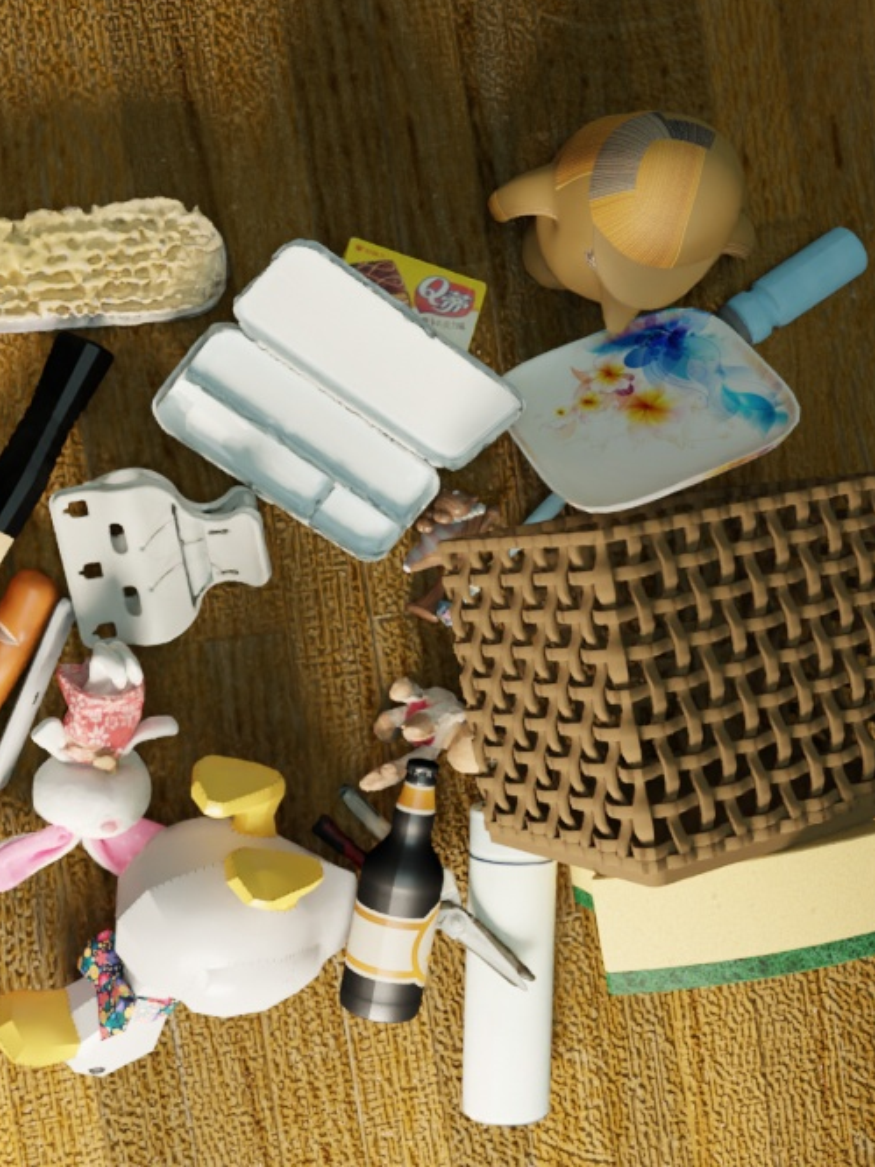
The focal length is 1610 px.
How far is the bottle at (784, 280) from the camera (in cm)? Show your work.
Edge pixels: (734, 328), (861, 241)
Actual size ≈ 11.6 cm
Size in pixels = √((861 - 734)² + (328 - 241)²) = 154 px
Depth = focal length · actual size / size in pixels = 1610 · 11.6 / 154 = 121.3 cm
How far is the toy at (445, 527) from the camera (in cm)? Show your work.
Edge pixels: (481, 499), (407, 612)
Actual size ≈ 9.9 cm
Size in pixels = √((481 - 407)² + (612 - 499)²) = 135 px
Depth = focal length · actual size / size in pixels = 1610 · 9.9 / 135 = 118.1 cm
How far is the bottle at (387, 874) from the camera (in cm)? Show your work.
Edge pixels: (422, 758), (378, 1022)
Actual size ≈ 18.9 cm
Size in pixels = √((422 - 378)² + (1022 - 758)²) = 268 px
Depth = focal length · actual size / size in pixels = 1610 · 18.9 / 268 = 113.5 cm
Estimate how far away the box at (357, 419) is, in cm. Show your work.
Edge pixels: (216, 325), (440, 495)
Actual size ≈ 19.7 cm
Size in pixels = √((440 - 216)² + (495 - 325)²) = 281 px
Depth = focal length · actual size / size in pixels = 1610 · 19.7 / 281 = 112.9 cm
